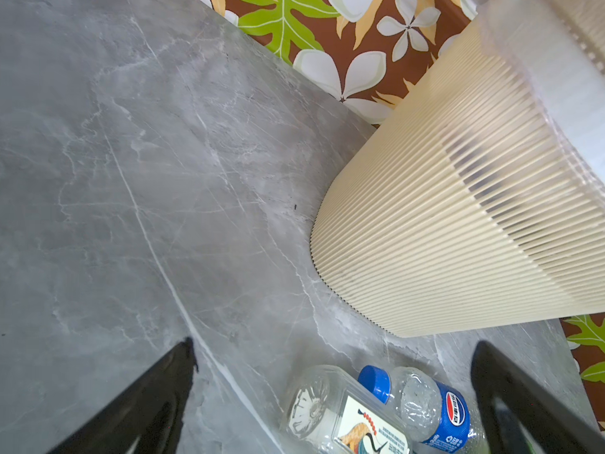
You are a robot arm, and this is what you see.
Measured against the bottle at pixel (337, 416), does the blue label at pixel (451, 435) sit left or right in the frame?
Right.
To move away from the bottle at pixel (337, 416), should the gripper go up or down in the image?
Up.
